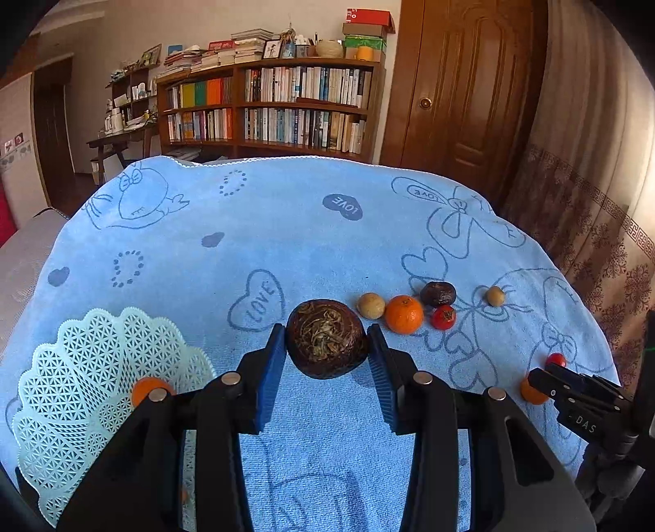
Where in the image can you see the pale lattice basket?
(82, 368)

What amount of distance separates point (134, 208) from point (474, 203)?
65.9 cm

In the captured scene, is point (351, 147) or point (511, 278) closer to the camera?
point (511, 278)

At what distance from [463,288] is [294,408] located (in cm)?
25.3

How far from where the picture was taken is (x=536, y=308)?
0.889ft

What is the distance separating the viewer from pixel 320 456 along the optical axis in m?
0.147

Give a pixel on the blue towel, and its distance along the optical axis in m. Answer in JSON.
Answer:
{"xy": [286, 229], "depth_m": 0.344}

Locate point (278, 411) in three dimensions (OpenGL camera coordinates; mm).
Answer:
(-36, -112, -171)

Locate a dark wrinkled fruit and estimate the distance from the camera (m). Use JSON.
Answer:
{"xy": [437, 293], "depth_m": 0.253}

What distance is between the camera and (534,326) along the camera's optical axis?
0.247 metres

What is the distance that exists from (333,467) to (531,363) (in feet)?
0.822

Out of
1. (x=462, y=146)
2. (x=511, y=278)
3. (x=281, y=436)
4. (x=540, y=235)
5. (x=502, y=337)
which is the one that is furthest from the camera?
(x=462, y=146)

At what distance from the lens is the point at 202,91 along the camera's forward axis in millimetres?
1288

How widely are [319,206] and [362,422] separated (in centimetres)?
32.2

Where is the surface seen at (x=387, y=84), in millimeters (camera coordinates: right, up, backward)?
(354, 1035, -1107)

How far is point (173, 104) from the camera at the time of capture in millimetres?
1391

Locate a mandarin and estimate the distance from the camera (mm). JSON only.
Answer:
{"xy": [403, 314], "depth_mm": 225}

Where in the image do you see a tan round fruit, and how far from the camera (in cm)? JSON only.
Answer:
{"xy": [370, 305], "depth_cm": 23.9}

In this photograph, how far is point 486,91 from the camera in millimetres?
912

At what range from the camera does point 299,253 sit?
309 mm

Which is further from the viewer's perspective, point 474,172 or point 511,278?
point 474,172

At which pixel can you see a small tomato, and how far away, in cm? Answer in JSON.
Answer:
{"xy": [443, 317], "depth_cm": 23.4}

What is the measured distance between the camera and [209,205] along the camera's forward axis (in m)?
0.379
